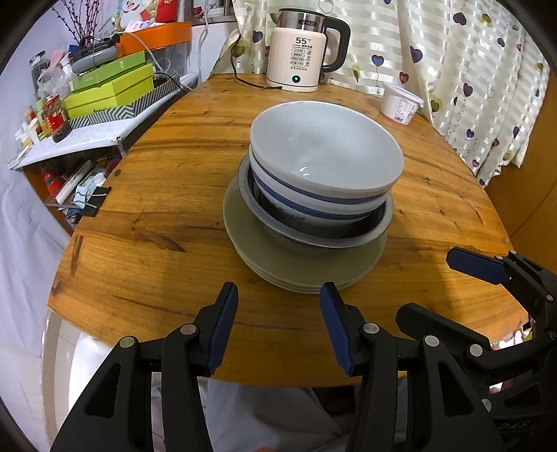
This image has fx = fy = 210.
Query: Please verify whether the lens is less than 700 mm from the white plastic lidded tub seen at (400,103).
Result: yes
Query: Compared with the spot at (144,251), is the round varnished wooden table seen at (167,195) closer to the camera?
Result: no
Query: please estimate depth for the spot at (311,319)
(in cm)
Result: 16.2 cm
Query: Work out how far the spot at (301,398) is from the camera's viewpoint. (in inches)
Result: 9.1 in
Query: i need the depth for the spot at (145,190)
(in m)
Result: 0.223 m
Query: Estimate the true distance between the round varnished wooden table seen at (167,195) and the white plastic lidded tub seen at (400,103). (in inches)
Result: 21.4 in
